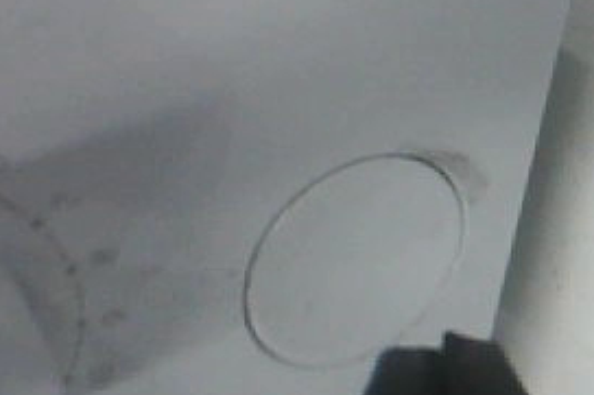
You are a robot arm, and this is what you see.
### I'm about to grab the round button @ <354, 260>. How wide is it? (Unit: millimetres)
Best guess: 34mm.

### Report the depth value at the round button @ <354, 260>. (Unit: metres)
That's 0.154m.

